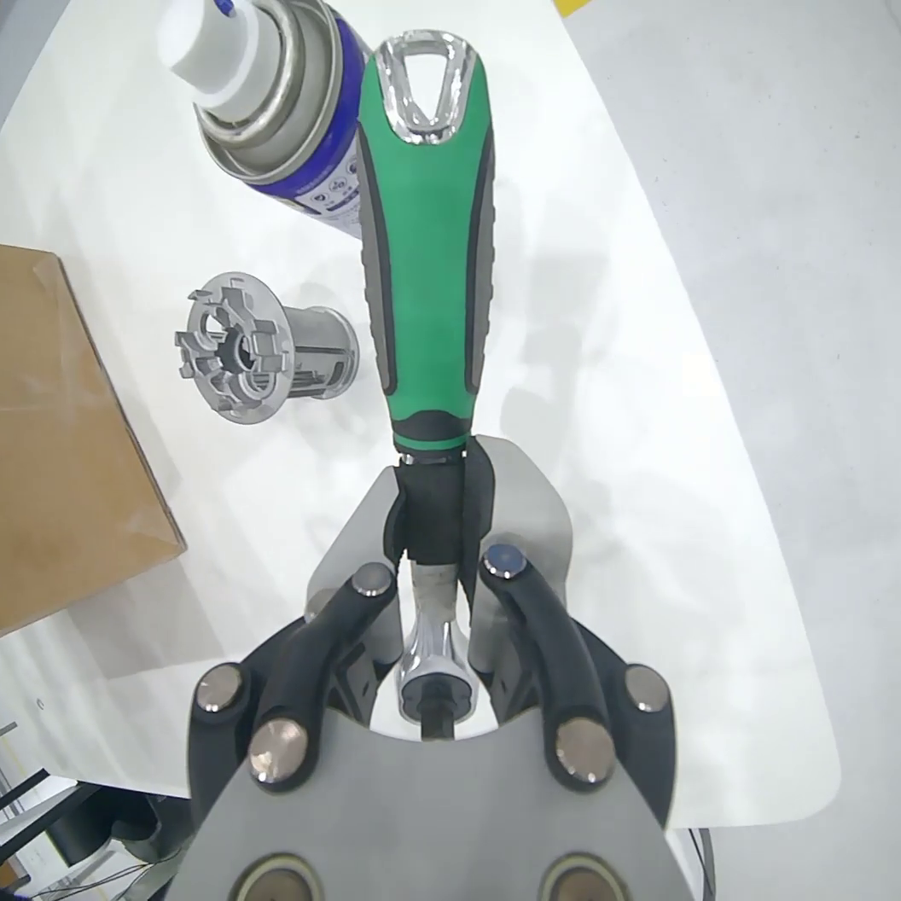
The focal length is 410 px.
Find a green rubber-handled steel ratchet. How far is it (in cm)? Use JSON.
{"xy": [424, 167], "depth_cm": 7.5}
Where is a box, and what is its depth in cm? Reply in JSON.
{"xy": [41, 505], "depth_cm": 22.5}
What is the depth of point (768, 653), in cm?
16.5
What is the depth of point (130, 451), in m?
0.278
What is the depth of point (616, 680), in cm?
7.0
